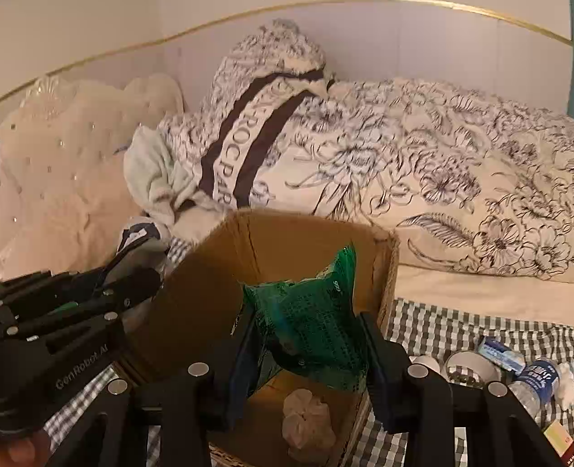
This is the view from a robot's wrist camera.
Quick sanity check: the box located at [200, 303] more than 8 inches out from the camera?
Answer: yep
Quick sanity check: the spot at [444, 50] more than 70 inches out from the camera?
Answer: nope
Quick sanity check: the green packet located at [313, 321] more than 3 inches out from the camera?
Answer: yep
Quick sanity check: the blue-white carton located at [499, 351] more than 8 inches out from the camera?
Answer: yep
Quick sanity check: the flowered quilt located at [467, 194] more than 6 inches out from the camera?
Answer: yep
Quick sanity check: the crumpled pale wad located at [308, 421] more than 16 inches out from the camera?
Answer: nope
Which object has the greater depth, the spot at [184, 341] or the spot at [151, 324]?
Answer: the spot at [184, 341]
